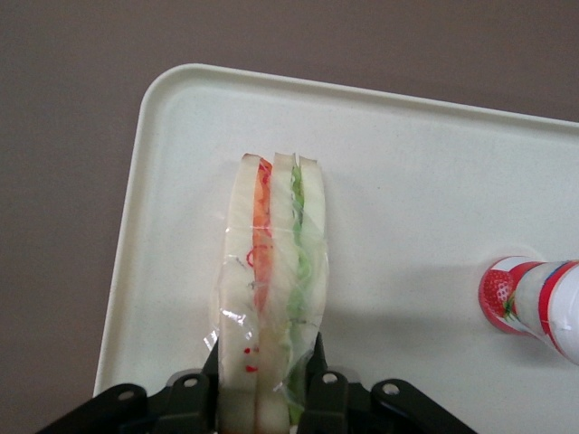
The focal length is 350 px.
Locate the sandwich and estimate the distance from the camera (cm). (270, 297), 13.4 cm
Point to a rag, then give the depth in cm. rag not found
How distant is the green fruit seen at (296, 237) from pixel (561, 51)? green fruit not found
From where the camera stands, is pixel (181, 89) or pixel (303, 319) closer? pixel (303, 319)
